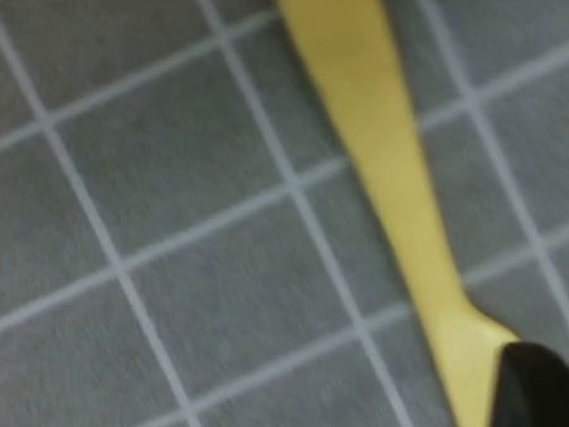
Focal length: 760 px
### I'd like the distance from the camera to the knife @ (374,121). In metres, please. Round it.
0.18 m

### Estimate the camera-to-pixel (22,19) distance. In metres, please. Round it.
0.18 m

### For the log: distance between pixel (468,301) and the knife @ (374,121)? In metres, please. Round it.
0.05 m

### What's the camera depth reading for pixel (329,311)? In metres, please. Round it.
0.19 m

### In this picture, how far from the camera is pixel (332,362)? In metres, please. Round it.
0.19 m

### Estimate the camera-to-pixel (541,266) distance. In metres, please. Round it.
0.19 m

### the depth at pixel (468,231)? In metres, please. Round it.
0.19 m

